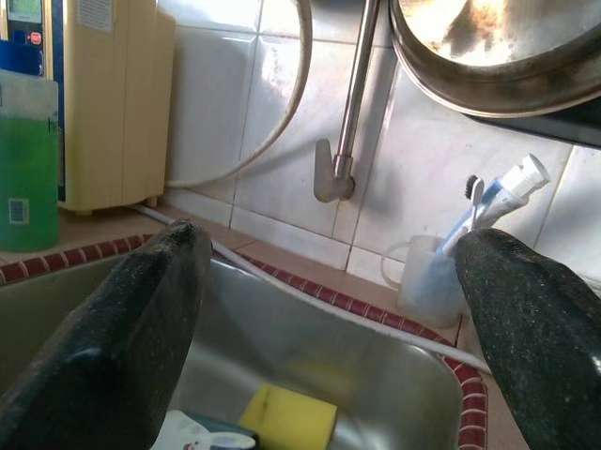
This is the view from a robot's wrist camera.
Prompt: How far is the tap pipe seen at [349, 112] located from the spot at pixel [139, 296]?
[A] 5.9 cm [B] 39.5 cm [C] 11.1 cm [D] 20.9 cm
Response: [B]

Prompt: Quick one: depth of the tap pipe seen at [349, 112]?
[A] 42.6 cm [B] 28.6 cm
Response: [A]

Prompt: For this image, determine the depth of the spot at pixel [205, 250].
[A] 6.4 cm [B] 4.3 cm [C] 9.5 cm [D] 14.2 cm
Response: [C]

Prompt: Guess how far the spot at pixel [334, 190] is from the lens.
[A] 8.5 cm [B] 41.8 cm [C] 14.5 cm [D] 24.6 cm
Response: [B]

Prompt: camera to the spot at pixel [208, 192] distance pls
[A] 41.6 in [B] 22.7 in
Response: [B]

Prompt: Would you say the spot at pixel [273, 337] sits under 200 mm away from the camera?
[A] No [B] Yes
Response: [A]

